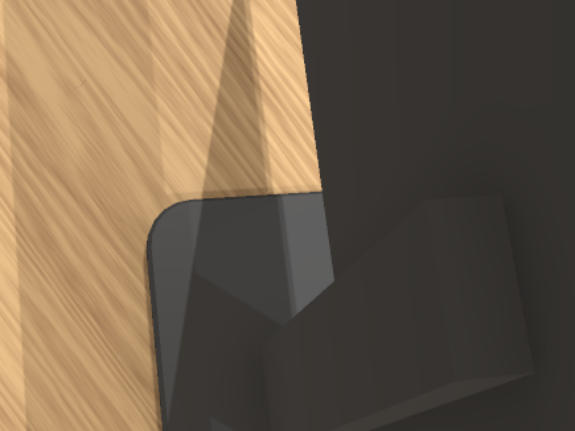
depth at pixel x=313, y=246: 62 cm.
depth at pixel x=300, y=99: 65 cm.
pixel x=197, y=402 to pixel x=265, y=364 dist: 4 cm.
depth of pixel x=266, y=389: 59 cm.
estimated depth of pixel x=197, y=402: 58 cm.
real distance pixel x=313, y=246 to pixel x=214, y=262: 6 cm.
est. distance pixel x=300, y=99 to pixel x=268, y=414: 18 cm.
